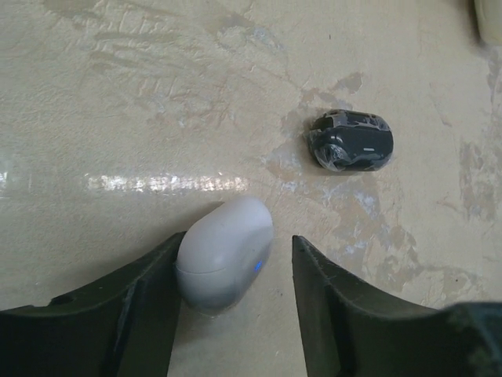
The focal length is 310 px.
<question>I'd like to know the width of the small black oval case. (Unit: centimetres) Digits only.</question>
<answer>3.6</answer>
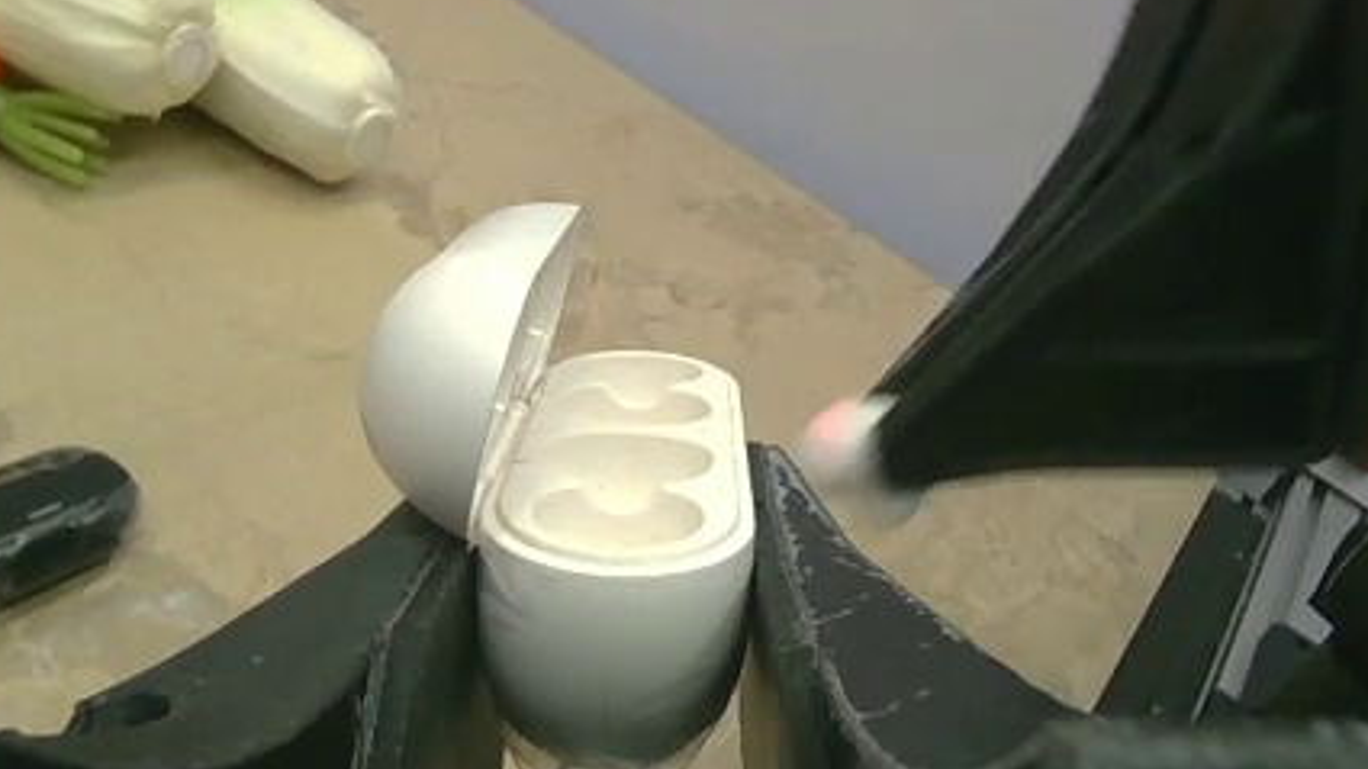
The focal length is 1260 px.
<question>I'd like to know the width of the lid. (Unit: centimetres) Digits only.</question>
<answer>1.6</answer>
